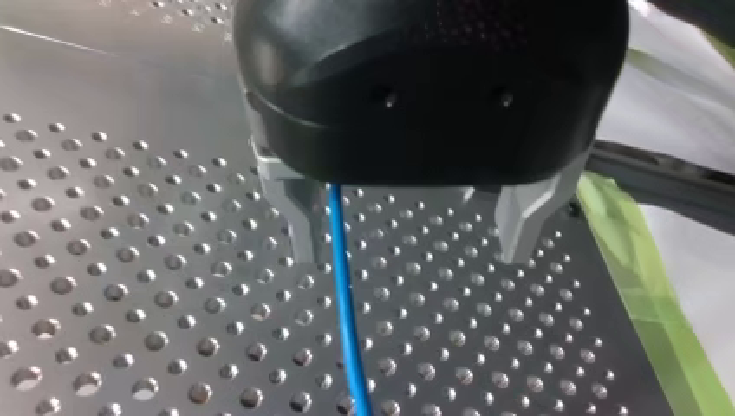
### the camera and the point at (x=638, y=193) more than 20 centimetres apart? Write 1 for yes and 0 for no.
1

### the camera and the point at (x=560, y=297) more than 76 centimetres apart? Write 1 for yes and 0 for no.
0

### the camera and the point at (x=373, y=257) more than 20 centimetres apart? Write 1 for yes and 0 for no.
1

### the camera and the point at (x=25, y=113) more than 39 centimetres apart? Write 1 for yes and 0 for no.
0

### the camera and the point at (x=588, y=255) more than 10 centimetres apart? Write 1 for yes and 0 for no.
1

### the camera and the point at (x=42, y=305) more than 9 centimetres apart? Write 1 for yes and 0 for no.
1

